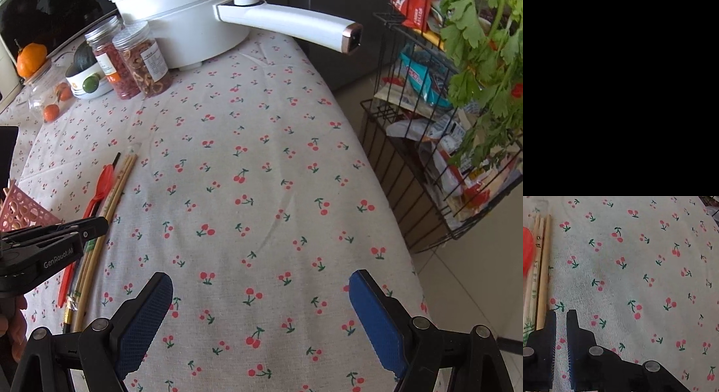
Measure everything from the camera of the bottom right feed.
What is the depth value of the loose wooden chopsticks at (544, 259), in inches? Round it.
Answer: roughly 6 inches
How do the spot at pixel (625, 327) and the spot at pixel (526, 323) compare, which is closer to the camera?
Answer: the spot at pixel (526, 323)
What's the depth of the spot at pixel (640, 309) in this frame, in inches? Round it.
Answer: roughly 7 inches
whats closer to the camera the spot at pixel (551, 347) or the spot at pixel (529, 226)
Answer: the spot at pixel (551, 347)
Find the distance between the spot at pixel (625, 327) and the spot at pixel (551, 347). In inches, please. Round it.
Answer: roughly 4 inches
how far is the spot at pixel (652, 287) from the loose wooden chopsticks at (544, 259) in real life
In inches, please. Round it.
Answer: roughly 4 inches
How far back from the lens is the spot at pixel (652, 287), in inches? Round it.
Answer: roughly 7 inches
